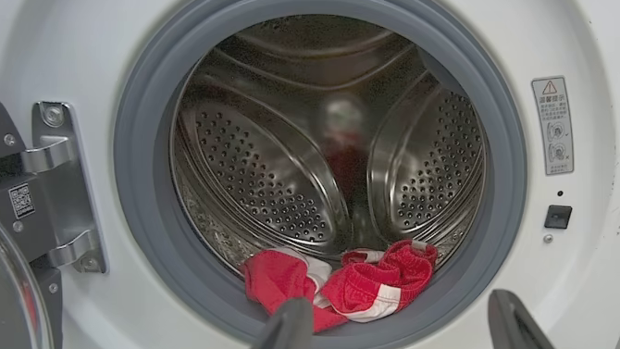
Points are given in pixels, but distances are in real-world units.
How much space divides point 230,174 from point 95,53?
345 millimetres

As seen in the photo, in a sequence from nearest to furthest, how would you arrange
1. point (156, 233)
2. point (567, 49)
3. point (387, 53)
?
point (567, 49) → point (156, 233) → point (387, 53)

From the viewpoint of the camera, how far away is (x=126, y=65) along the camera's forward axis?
344 millimetres

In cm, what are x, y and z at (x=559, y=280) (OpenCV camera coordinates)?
(22.2, 9.4, 36.5)

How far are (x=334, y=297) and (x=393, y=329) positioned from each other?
2.84 inches

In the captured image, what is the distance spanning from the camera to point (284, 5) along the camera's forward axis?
0.317 m

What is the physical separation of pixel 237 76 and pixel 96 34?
31.6 centimetres

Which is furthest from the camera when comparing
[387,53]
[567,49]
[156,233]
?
[387,53]

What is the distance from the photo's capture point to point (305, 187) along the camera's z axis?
69.9 centimetres

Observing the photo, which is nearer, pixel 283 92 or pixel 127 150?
pixel 127 150

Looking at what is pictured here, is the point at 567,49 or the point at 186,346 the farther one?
the point at 186,346

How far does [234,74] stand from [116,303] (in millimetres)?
342

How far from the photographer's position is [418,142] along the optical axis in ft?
2.168

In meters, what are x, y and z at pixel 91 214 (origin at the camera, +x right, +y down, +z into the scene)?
(-0.162, 0.032, 0.380)

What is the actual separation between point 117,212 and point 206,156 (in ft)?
0.930

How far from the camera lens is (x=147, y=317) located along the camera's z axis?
41.2 cm

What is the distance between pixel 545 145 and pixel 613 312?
17.4 cm

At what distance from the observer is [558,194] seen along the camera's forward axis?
0.343m

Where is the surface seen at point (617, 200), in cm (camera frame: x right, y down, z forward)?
(24.5, 1.8, 32.1)

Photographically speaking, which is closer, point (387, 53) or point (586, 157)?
point (586, 157)

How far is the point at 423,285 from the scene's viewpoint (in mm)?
423

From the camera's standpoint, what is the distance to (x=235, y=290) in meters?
0.431

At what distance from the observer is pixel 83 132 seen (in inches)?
14.26
